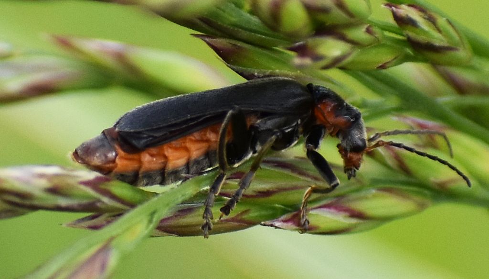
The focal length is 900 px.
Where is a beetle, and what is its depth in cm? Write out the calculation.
Pixel: (233, 136)
Opposite edges: (72, 153), (445, 136)
Apparent size = √((445 - 72)² + (153 - 136)²) = 373 px
Physical size ≈ 1.6 cm
Distance from the camera = focal length × physical size / apparent size = 900 × 1.6 / 373 = 3.9 cm
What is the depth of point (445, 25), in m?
0.031
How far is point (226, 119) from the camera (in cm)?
3.8
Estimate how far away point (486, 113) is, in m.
0.034
